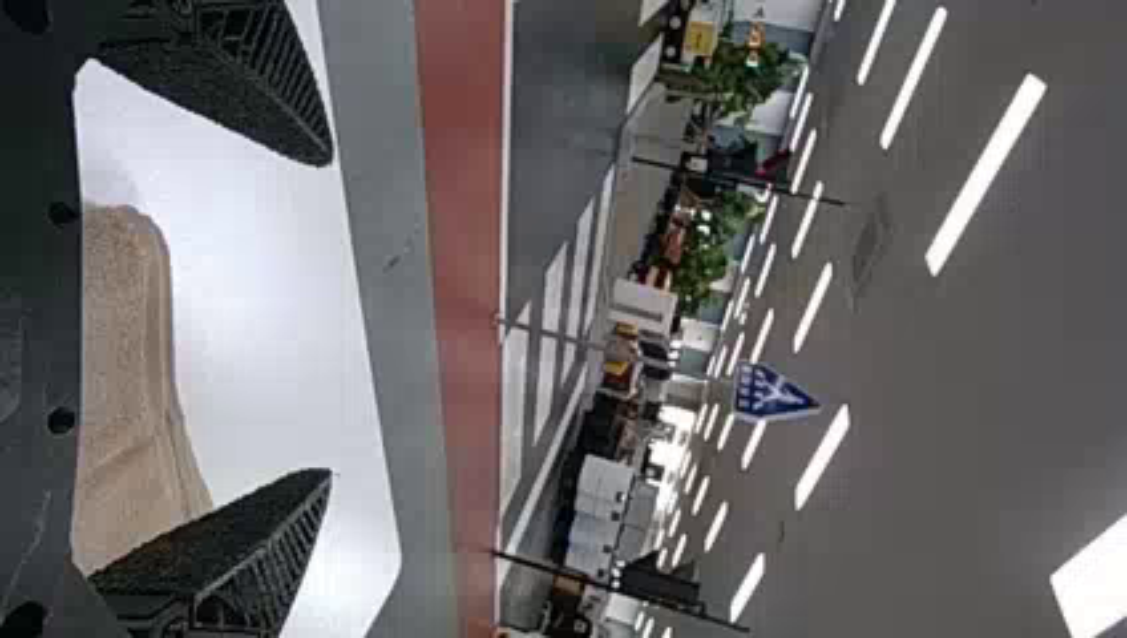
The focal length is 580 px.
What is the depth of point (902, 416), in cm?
392.7
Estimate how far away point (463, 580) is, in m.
4.919
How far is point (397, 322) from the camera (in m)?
2.493
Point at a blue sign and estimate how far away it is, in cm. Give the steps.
Pixel: (769, 400)
Edge pixels: (734, 392), (806, 392)
Apparent span = 806 - 734 = 72 px
Physical span ≈ 42.3 cm
Distance from the camera = focal length × physical span / apparent span = 580 × 42.3 / 72 = 340.8 cm
